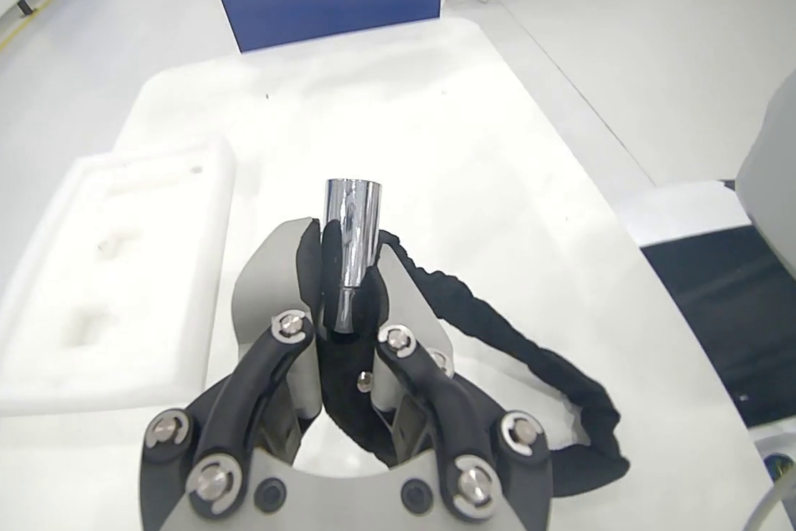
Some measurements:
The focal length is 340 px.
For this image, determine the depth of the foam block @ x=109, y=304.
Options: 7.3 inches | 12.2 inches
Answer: 12.2 inches
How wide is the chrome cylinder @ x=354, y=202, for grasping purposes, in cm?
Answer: 1.9 centimeters
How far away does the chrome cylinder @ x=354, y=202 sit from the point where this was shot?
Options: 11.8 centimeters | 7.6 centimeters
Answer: 11.8 centimeters
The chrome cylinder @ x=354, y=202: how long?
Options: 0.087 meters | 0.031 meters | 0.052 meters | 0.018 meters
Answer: 0.052 meters
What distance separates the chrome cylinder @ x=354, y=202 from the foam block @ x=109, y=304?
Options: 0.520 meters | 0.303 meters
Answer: 0.303 meters
